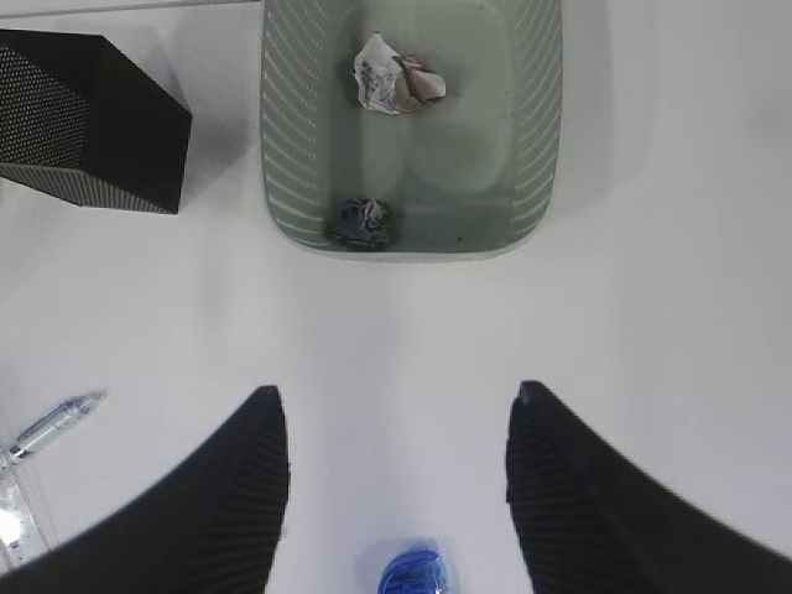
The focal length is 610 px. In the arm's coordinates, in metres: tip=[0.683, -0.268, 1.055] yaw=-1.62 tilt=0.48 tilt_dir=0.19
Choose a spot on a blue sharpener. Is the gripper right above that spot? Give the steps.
Blue sharpener: pixel (411, 576)
Where the gripper would land: (435, 330)
Offset right in the picture ≈ -0.014 m
Offset up in the picture ≈ -0.142 m
Picture right, in the arm's axes = (cos(yaw), sin(yaw)) = (cos(-1.62), sin(-1.62)) = (-0.049, -0.999)
Picture up, in the arm's axes = (-sin(yaw), cos(yaw)) = (0.999, -0.049)
Move = offset right × picture right + offset up × picture up = -0.014 × (-0.049, -0.999) + (-0.142) × (0.999, -0.049) = (-0.141, 0.021) m
Target = tip + move = (0.683, -0.268) + (-0.141, 0.021) = (0.542, -0.247) m
Length of the move = √((-0.141)² + 0.021²) = 0.143 m
Lined up (within 0.02 m)? 0.143 ≥ 0.02, so no
